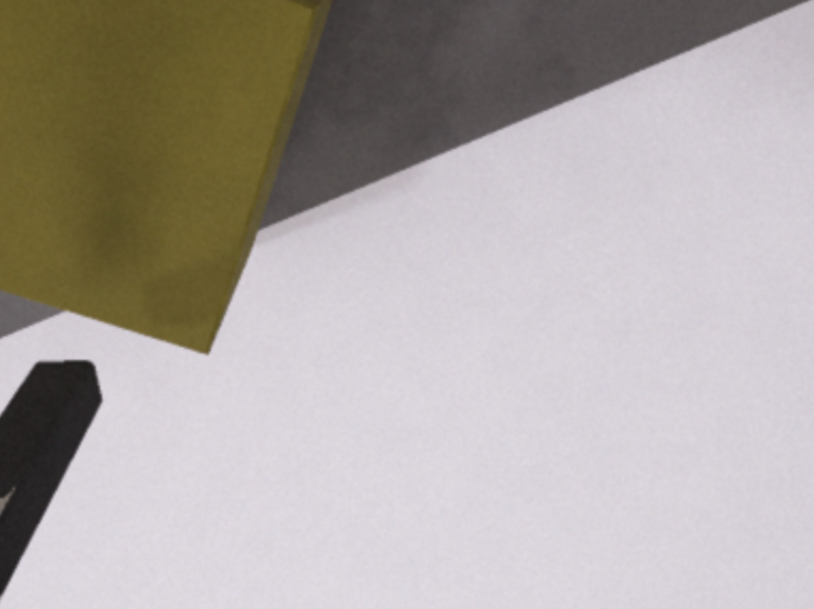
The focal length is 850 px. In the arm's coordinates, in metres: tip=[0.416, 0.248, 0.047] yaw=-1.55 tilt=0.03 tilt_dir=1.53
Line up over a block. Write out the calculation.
Block: pixel (71, 84)
Where the gripper would land: (466, 222)
Gap right in the image ≈ -0.054 m
Gap up in the image ≈ 0.038 m
Image right, in the arm's axes = (cos(yaw), sin(yaw)) = (cos(-1.55), sin(-1.55)) = (0.021, -1.000)
Image up, in the arm's axes = (-sin(yaw), cos(yaw)) = (1.000, 0.021)
Move = gap right * image right + gap up * image up = -0.054 * (0.021, -1.000) + 0.038 * (1.000, 0.021) = (0.037, 0.055) m
Goal = tip + move = (0.416, 0.248) + (0.037, 0.055) = (0.453, 0.303) m
Length of the move = sqrt(0.037^2 + 0.055^2) = 0.066 m
Lined up before the move (within 0.02 m)? 0.066 >= 0.02, so no
